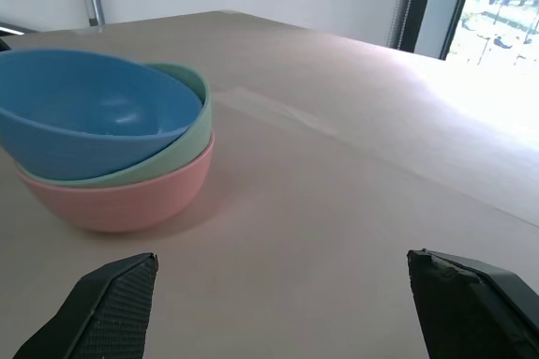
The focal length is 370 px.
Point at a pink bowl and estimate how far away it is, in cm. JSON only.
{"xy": [130, 206], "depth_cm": 21.9}
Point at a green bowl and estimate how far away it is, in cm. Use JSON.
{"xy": [187, 147], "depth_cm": 21.8}
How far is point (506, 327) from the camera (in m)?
0.063
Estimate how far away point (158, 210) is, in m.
0.232
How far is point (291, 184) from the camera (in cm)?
30.3
